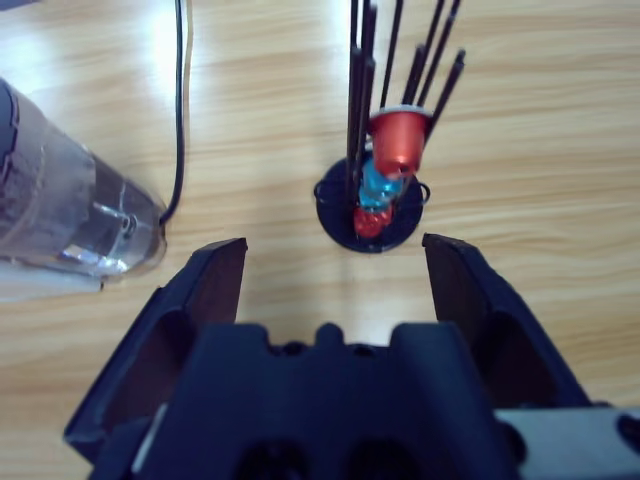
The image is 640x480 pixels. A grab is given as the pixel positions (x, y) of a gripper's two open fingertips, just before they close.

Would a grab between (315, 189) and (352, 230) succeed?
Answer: No

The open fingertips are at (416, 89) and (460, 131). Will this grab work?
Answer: Yes

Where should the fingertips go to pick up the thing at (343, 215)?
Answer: [[329, 82], [470, 114]]

